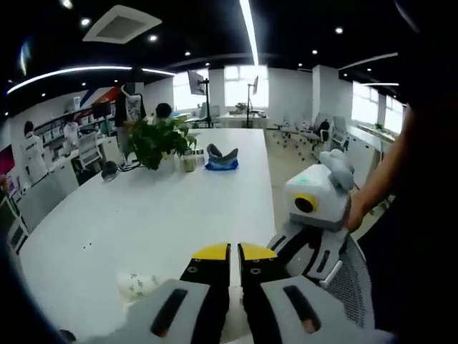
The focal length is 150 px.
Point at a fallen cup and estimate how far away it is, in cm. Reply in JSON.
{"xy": [136, 284], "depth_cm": 20.0}
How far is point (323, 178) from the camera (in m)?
0.133
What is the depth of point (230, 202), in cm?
56.6
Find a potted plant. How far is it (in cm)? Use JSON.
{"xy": [157, 139], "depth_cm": 66.2}
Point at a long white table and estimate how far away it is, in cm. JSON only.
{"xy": [143, 215], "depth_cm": 48.3}
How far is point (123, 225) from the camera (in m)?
0.422
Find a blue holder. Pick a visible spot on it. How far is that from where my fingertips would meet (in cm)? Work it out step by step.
Where the fingertips would meet: pixel (229, 230), depth ≈ 12.4 cm
Blue holder: pixel (222, 160), depth ≈ 79.1 cm
Ahead = object depth - fingertip depth = 79.1 - 12.4 = 66.7 cm
Right of the fingertips ≈ -5.0 cm
Down from the fingertips ≈ -11.0 cm
Total distance = sqrt(ahead^2 + right^2 + down^2) = sqrt(66.7^2 + (-5.0)^2 + (-11.0)^2) = 67.8 cm
